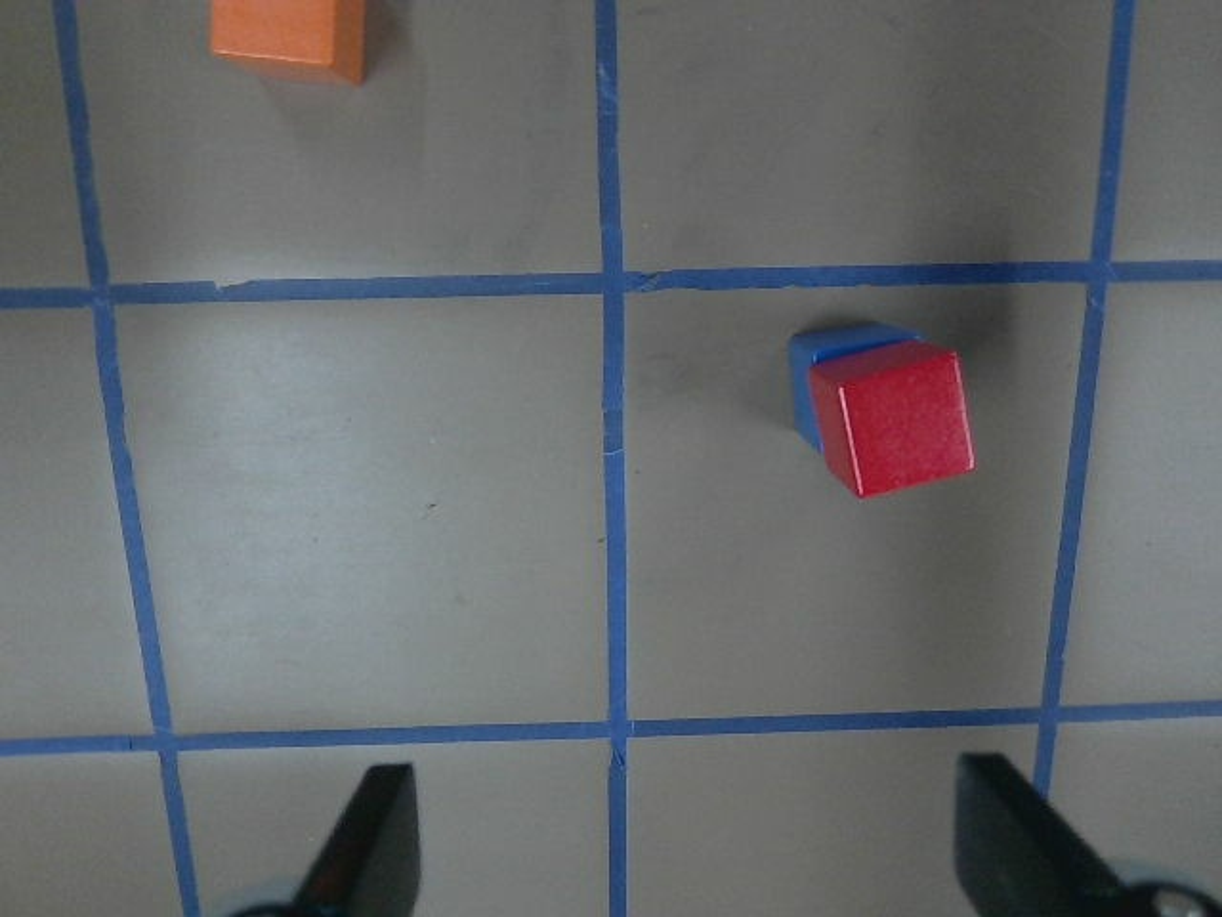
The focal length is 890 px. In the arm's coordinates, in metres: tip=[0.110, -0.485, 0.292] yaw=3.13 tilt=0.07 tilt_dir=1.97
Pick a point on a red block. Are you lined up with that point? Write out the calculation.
Red block: pixel (888, 402)
Where the gripper would land: (627, 479)
Offset right in the picture ≈ 0.101 m
Offset up in the picture ≈ 0.046 m
Picture right, in the arm's axes = (cos(yaw), sin(yaw)) = (cos(3.13), sin(3.13)) = (-1.000, 0.012)
Picture up, in the arm's axes = (-sin(yaw), cos(yaw)) = (-0.012, -1.000)
Move = offset right × picture right + offset up × picture up = 0.101 × (-1.000, 0.012) + 0.046 × (-0.012, -1.000) = (-0.102, -0.045) m
Goal = tip + move = (0.110, -0.485) + (-0.102, -0.045) = (0.008, -0.530) m
Length of the move = √((-0.102)² + (-0.045)²) = 0.111 m
Lined up (within 0.02 m)? 0.111 ≥ 0.02, so no
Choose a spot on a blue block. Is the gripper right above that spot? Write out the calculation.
Blue block: pixel (812, 348)
Where the gripper would land: (627, 479)
Offset right in the picture ≈ 0.084 m
Offset up in the picture ≈ 0.066 m
Picture right, in the arm's axes = (cos(yaw), sin(yaw)) = (cos(3.13), sin(3.13)) = (-1.000, 0.012)
Picture up, in the arm's axes = (-sin(yaw), cos(yaw)) = (-0.012, -1.000)
Move = offset right × picture right + offset up × picture up = 0.084 × (-1.000, 0.012) + 0.066 × (-0.012, -1.000) = (-0.085, -0.065) m
Goal = tip + move = (0.110, -0.485) + (-0.085, -0.065) = (0.025, -0.550) m
Length of the move = √((-0.085)² + (-0.065)²) = 0.107 m
Lined up (within 0.02 m)? 0.107 ≥ 0.02, so no
